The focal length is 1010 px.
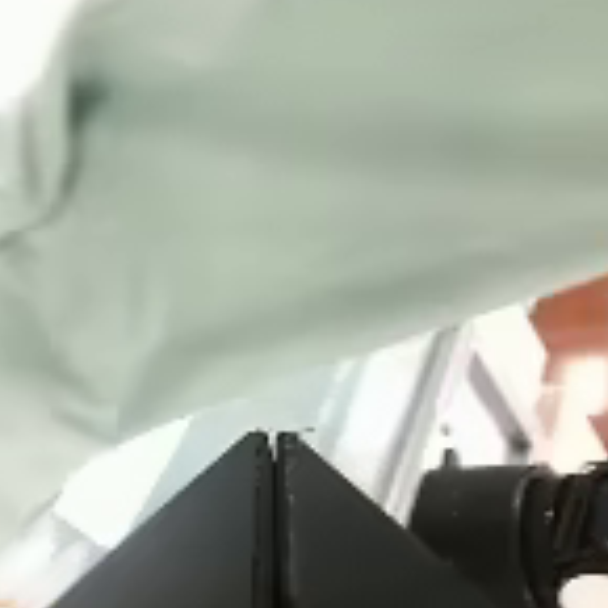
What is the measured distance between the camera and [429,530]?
59.3cm

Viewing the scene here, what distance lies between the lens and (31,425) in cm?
40.3

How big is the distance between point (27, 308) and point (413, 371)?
1.095ft

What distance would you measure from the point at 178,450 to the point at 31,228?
5.28 inches

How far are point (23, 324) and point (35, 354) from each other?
0.043 feet

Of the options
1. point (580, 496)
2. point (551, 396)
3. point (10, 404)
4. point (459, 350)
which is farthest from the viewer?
point (551, 396)

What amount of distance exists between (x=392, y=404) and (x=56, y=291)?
297mm

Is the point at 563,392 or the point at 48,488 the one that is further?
the point at 563,392

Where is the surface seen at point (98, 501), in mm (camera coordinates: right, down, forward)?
(-89, 85, 432)

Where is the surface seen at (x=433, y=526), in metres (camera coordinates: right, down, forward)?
(0.076, 0.131, 0.592)

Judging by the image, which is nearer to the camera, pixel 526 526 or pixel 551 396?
pixel 526 526

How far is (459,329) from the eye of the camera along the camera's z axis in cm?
70.9

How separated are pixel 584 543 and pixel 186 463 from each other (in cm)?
22.6

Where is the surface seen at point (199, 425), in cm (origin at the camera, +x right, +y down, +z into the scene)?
(-5.1, 5.9, 49.1)

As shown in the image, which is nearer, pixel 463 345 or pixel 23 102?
pixel 23 102

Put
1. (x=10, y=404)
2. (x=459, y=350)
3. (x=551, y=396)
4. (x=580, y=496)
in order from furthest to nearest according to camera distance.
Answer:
1. (x=551, y=396)
2. (x=459, y=350)
3. (x=580, y=496)
4. (x=10, y=404)

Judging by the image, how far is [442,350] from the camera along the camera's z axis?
694 mm

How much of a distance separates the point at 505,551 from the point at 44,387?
0.28 meters

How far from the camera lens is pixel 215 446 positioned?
1.637ft

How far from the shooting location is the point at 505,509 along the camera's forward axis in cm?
56.8

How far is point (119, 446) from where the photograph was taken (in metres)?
0.44

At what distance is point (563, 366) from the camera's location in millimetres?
884

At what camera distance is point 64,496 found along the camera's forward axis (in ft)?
1.37
